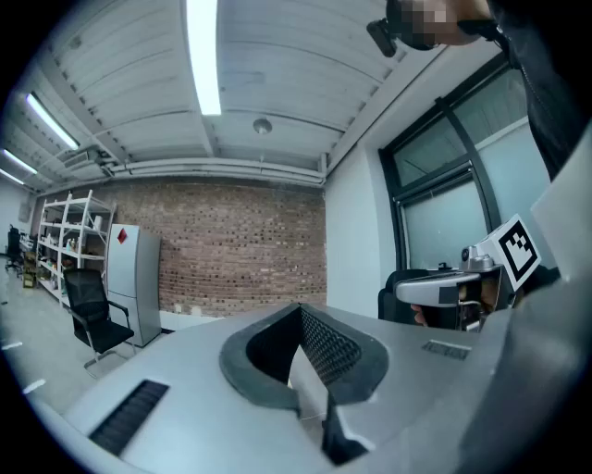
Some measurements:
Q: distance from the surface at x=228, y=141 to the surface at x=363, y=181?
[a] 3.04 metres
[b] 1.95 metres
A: [b] 1.95 metres
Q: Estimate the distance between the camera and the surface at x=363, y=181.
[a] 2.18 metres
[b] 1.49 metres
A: [b] 1.49 metres
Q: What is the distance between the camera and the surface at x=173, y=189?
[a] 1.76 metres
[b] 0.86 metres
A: [a] 1.76 metres
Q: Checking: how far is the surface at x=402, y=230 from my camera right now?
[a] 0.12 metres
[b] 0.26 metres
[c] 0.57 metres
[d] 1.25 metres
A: [d] 1.25 metres
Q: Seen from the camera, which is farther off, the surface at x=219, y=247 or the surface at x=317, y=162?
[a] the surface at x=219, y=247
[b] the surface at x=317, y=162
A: [b] the surface at x=317, y=162
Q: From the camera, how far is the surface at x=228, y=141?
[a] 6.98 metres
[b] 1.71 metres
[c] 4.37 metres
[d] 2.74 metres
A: [b] 1.71 metres
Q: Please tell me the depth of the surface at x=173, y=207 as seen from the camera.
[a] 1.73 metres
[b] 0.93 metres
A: [a] 1.73 metres
